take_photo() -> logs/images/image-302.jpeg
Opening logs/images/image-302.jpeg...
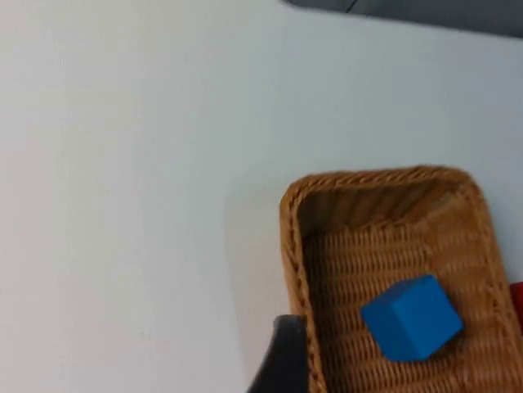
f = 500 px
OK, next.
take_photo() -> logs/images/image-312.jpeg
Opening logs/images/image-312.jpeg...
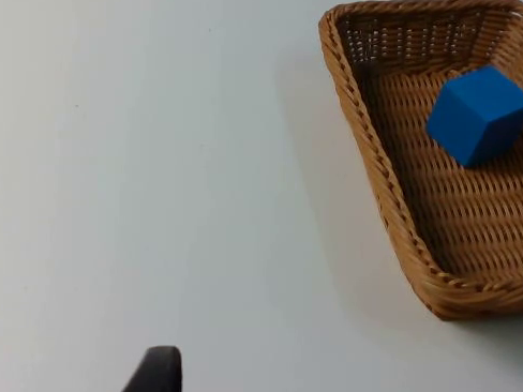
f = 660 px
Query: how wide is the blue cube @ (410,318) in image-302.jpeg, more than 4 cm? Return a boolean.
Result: true
